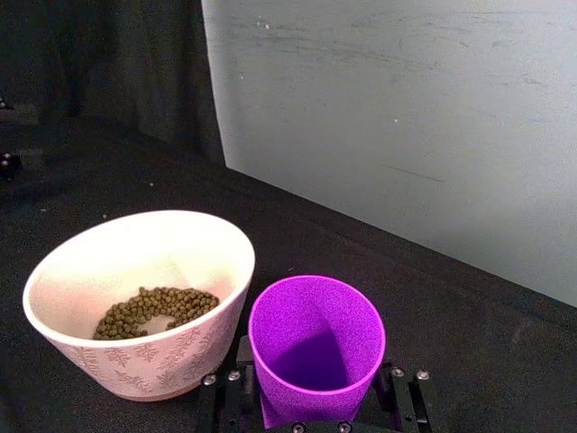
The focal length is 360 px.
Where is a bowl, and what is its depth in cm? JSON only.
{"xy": [160, 248], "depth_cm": 28.1}
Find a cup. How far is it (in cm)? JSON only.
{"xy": [317, 337], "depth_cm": 16.7}
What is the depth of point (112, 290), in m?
0.27
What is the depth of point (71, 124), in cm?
73.1
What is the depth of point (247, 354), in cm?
14.6
